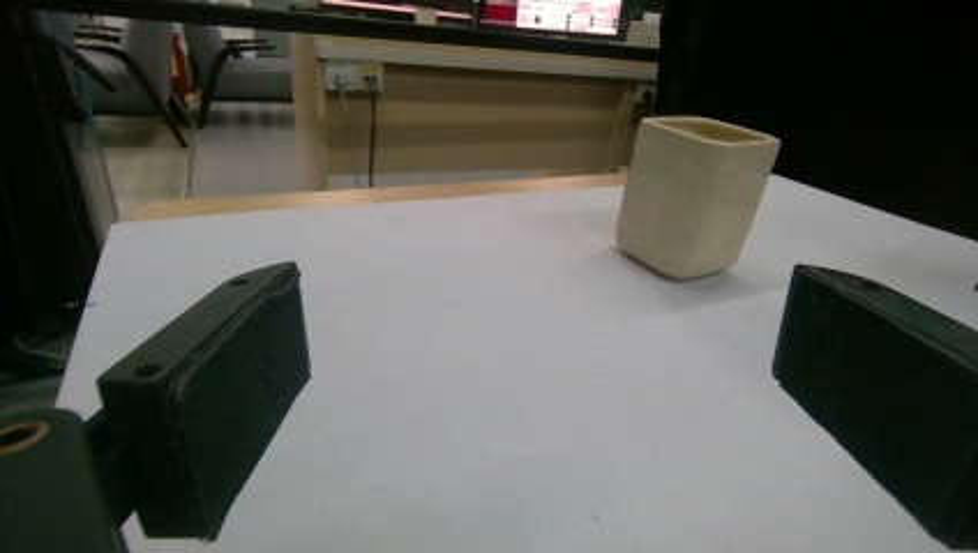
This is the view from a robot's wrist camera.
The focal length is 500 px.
If the cup were shoved to the right across the picture, would it head toward the edge or the middle?
[1] the middle
[2] the edge
2

If the camera pans steadily, which direction, left or right, keeps the cup in view the longest?
[1] right
[2] left
1

